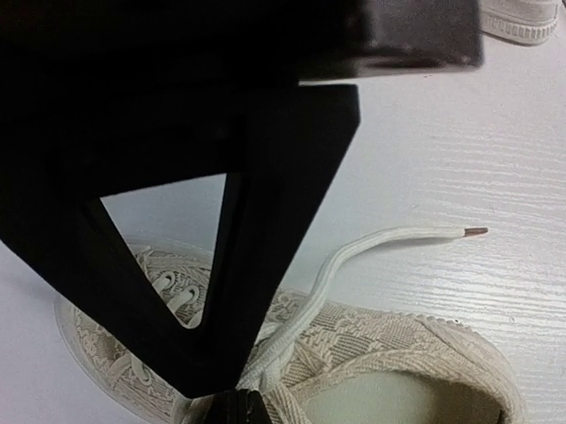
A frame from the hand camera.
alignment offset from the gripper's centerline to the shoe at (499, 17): 17.7cm right, 15.5cm up
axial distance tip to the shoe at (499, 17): 13.8cm
